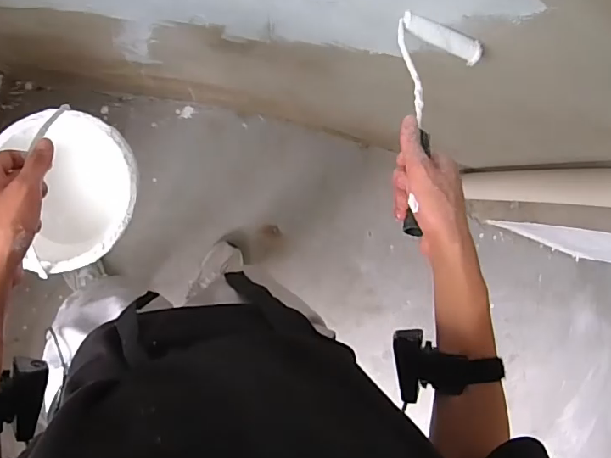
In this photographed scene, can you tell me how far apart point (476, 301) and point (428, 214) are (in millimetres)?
91

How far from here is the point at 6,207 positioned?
343mm

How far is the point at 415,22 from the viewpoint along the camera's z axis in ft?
2.00

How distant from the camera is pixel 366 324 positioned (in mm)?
1594

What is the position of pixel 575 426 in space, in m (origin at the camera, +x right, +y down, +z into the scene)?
(1.131, 0.717, 1.802)

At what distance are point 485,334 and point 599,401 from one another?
1819mm

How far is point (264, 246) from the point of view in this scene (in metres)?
1.49

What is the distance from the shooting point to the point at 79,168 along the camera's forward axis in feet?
2.08

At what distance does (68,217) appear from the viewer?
25.04 inches

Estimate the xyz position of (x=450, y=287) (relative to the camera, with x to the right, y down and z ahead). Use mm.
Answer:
(135, 49, 471)

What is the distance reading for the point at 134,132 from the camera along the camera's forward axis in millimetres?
1434

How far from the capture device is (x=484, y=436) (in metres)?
0.44

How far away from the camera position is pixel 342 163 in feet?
5.02

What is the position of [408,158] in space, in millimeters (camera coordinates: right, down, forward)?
(102, -71, 507)
